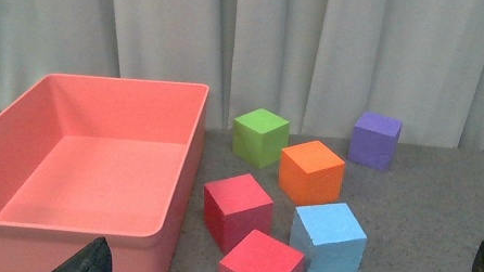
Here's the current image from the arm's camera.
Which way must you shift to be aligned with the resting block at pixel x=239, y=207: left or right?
Relative to my fingers, the resting block at pixel x=239, y=207 is on my left.
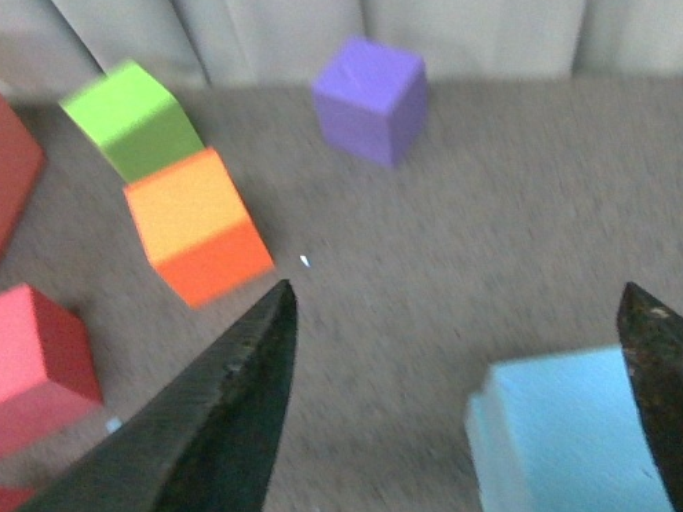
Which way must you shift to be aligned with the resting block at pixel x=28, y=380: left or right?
Relative to my fingers, the resting block at pixel x=28, y=380 is on my left.
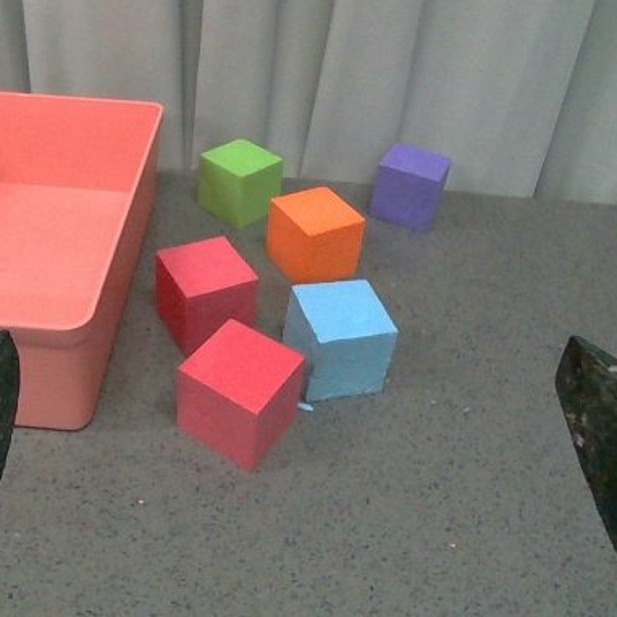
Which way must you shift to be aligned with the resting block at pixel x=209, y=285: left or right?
Relative to my fingers, the resting block at pixel x=209, y=285 is on my left.
